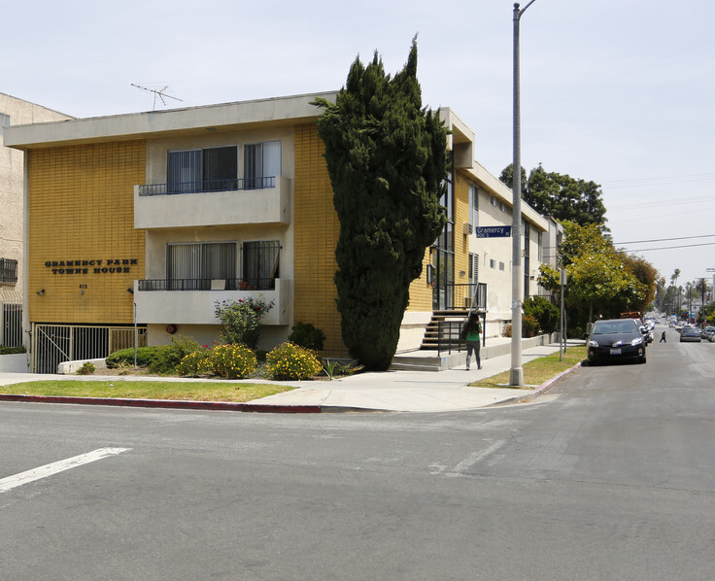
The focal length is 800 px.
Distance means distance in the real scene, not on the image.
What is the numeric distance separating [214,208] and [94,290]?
5332 millimetres

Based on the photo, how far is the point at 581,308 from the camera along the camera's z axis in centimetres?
4323

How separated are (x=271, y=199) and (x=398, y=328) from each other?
5.31 meters

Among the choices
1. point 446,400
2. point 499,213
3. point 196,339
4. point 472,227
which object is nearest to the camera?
point 446,400

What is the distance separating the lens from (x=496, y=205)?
1474 inches

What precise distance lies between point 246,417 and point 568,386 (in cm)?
910

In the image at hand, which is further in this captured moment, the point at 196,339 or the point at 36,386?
the point at 196,339

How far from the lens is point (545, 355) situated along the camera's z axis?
29917mm

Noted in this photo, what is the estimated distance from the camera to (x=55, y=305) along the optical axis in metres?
25.9

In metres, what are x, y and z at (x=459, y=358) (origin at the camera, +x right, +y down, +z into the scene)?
(3.01, 2.00, 23.90)

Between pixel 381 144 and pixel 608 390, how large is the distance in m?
8.00

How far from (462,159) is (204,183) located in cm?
949

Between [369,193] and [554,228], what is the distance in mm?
39852

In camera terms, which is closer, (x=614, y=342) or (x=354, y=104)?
(x=354, y=104)

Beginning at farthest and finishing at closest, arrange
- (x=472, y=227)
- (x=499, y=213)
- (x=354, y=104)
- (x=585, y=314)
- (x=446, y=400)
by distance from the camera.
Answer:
(x=585, y=314), (x=499, y=213), (x=472, y=227), (x=354, y=104), (x=446, y=400)

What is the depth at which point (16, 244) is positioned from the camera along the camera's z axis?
29.9 metres

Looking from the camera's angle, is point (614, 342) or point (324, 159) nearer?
point (324, 159)

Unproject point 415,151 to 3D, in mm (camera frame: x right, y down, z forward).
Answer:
(1453, -3521, 20174)

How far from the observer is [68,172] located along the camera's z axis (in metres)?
25.8

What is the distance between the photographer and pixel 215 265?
2435 cm

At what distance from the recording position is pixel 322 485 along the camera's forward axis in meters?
7.72

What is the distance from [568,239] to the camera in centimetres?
5300

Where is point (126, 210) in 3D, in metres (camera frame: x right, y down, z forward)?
(-7.40, -2.57, 25.12)
